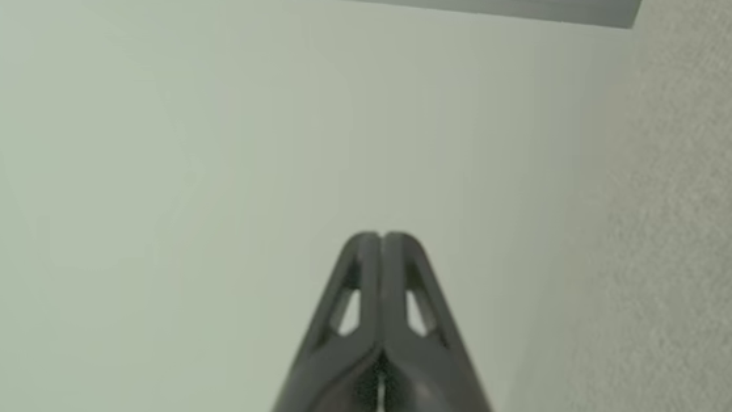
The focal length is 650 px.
- the spot at pixel (314, 126)/the spot at pixel (706, 84) farther from lens: spot at pixel (314, 126)
- d(the spot at pixel (554, 202), the spot at pixel (314, 126)) (mm): 309
- depth of the spot at pixel (51, 78) (mm): 727
- camera depth of the spot at pixel (270, 249) (mm): 860
